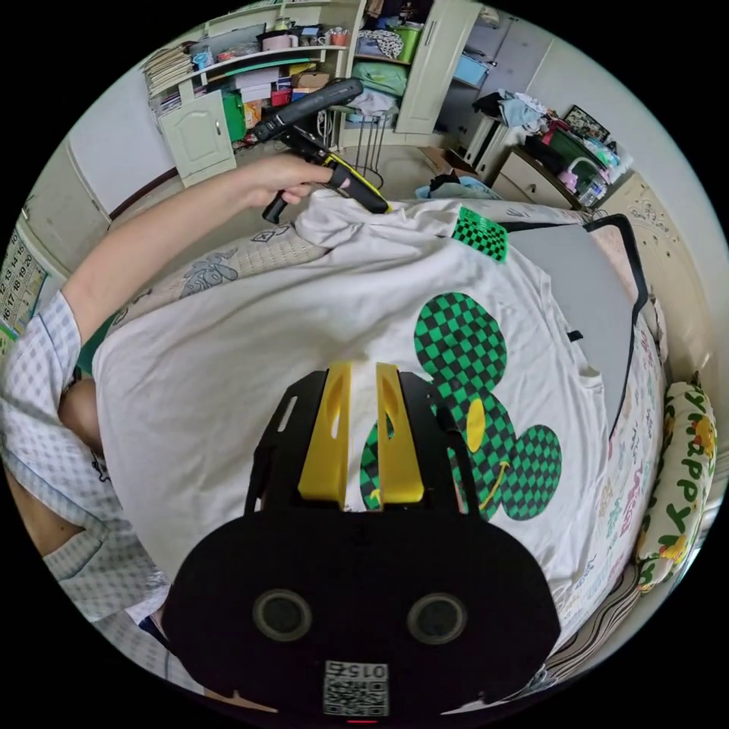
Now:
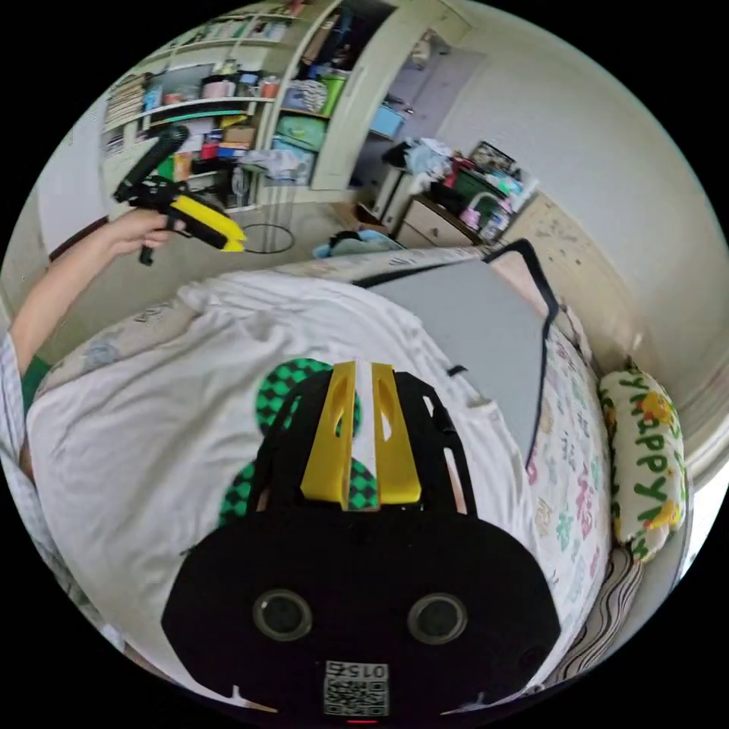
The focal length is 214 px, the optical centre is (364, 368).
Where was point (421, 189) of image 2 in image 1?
[516, 142]
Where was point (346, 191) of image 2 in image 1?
[433, 136]
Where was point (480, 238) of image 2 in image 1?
[579, 203]
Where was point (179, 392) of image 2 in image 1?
[336, 311]
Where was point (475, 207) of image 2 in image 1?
[573, 170]
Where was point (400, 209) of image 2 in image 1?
[495, 159]
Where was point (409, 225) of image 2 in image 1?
[505, 177]
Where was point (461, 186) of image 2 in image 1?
[558, 145]
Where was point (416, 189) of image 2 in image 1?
[511, 141]
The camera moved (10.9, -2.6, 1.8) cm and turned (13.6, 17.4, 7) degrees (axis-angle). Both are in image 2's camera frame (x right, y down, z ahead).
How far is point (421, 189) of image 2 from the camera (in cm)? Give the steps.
Match in image 1: (516, 142)
Lens distortion: too large to triangulate
Depth by eye ≈ 126.7 cm
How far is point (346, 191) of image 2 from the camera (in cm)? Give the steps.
Match in image 1: (433, 136)
Lens distortion: too large to triangulate
Depth by eye ≈ 177.1 cm
